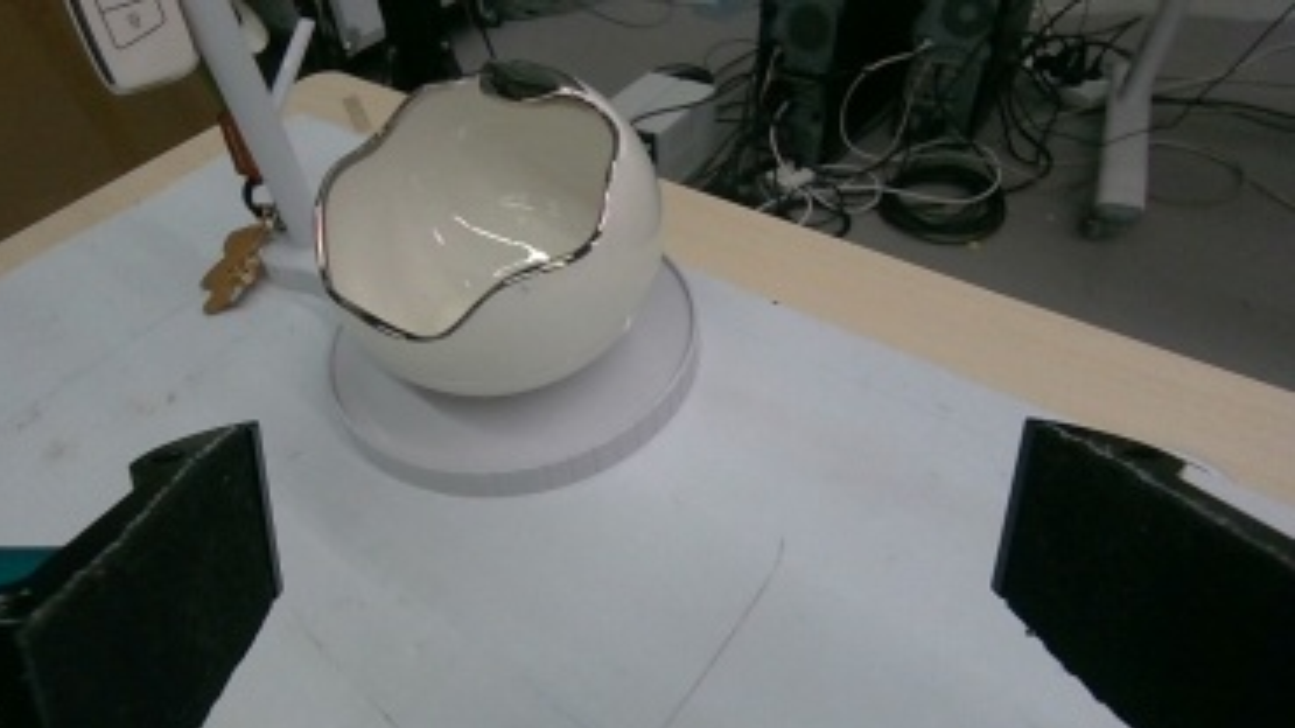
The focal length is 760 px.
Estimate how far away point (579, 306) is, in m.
0.254
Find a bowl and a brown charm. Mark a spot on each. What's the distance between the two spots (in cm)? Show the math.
Bowl: pixel (488, 239), depth: about 34.1 cm
Brown charm: pixel (232, 267), depth: about 40.7 cm
Offset in the image plane: about 14.3 cm
Depth offset = 40.7 - 34.1 = 6.6 cm
Total distance = sqrt(offset in the image plane^2 + depth offset^2) = sqrt(14.3^2 + 6.6^2) = 15.7 cm
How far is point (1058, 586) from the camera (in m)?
0.085
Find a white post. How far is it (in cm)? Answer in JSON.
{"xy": [239, 106], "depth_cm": 35.2}
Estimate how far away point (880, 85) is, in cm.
149.4
